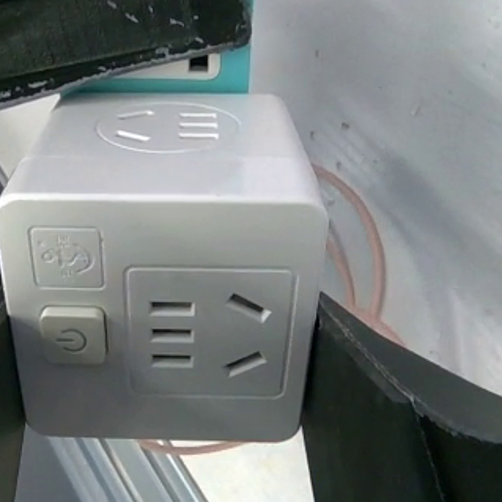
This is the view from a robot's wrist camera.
Jaw opening for the white square adapter?
(A) 58 mm
(B) 87 mm
(C) 38 mm
(D) 131 mm
A
